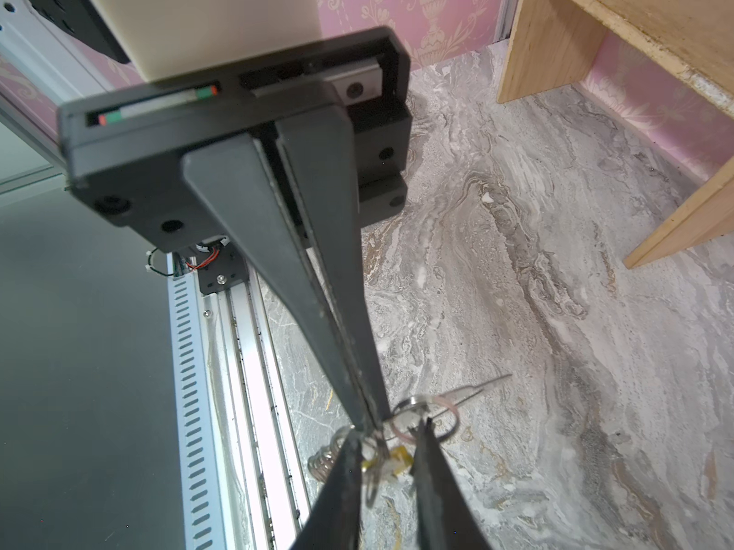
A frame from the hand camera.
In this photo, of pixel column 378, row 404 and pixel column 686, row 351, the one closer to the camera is pixel column 378, row 404.
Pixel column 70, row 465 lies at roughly 0.40 m from the camera.
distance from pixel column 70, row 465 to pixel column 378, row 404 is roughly 0.51 m
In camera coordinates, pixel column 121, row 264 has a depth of 0.53 m.
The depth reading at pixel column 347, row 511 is 0.07 m.
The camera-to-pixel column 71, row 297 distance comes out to 0.51 m.
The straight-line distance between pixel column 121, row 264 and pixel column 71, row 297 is 0.08 m.
